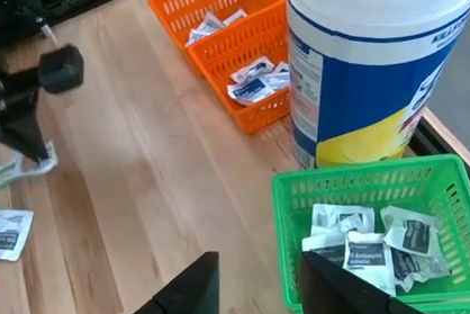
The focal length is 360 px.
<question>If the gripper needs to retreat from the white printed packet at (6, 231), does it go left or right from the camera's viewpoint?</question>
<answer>right</answer>
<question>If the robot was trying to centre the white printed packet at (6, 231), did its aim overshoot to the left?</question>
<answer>no</answer>
